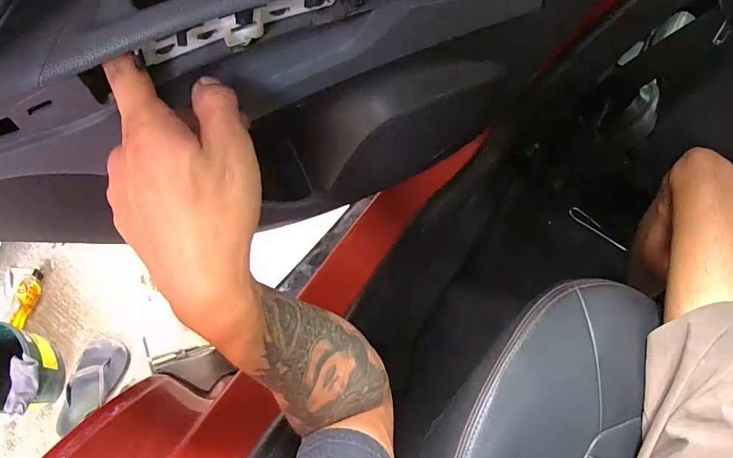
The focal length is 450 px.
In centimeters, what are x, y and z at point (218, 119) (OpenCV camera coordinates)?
(-6.9, -5.1, 19.6)

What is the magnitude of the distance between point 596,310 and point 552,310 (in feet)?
0.19

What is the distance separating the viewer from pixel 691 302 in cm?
35.5

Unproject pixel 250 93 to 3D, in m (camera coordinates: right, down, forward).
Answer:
(-0.071, -0.082, 0.256)

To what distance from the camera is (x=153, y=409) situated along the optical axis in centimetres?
34.2

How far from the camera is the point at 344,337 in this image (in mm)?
299

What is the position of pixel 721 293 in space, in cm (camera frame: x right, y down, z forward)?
(34.6, 5.5, 33.9)

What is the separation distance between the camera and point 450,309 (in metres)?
0.67

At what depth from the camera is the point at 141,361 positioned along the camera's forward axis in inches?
33.63

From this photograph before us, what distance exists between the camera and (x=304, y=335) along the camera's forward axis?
25.8 centimetres

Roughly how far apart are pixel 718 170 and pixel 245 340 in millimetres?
506

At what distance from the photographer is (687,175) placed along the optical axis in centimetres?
41.1

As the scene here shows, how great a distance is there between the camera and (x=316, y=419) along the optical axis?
29.9cm

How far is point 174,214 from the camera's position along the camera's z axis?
0.18m
